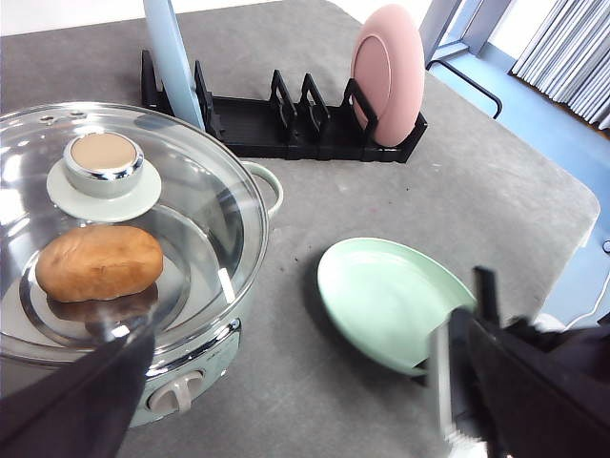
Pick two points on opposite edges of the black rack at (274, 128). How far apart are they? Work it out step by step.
True size ~ 12.2 cm
Edges: (303, 157), (312, 79)
Size in the image = sqrt((312 - 303)**2 + (157 - 79)**2) = 79 px
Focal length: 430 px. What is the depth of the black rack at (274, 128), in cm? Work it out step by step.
Distance from the camera = focal length * true size / size in the image = 430 * 12.2 / 79 = 66.4 cm
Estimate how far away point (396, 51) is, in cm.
57.0
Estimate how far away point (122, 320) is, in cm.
37.5
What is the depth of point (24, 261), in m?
0.374
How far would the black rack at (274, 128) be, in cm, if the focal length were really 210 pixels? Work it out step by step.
Distance from the camera = focal length * true size / size in the image = 210 * 12.2 / 79 = 32.4 cm
